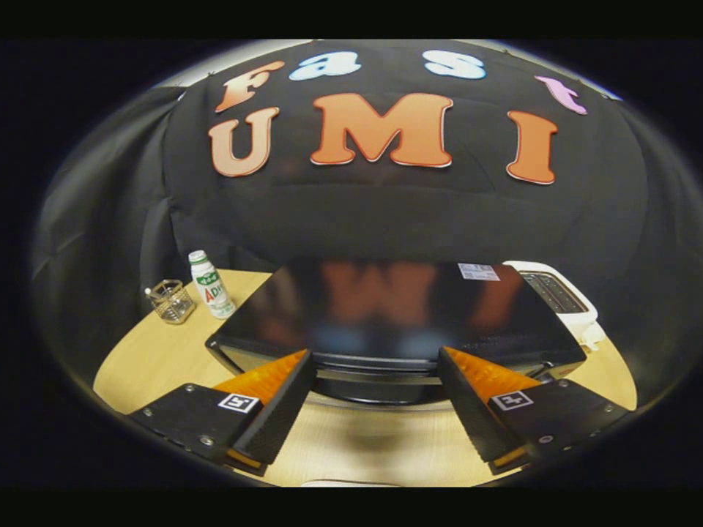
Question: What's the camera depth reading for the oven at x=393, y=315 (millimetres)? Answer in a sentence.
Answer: Looking through the camera, the oven at x=393, y=315 is about 228 mm away.

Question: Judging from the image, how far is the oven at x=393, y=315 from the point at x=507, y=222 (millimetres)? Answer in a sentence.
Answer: The estimated distance from the point at x=507, y=222 to the oven at x=393, y=315 is 630 mm.

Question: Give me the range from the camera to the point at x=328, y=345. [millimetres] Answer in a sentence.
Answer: The point at x=328, y=345 sits 194 mm from the camera.

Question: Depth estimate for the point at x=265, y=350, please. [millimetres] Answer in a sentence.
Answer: Measured from the camera, the point at x=265, y=350 is 191 mm away.

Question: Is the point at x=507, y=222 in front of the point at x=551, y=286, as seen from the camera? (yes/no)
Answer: no

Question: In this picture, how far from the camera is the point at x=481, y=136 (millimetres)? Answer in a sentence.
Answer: Along the camera's viewing axis, the point at x=481, y=136 is 519 mm out.

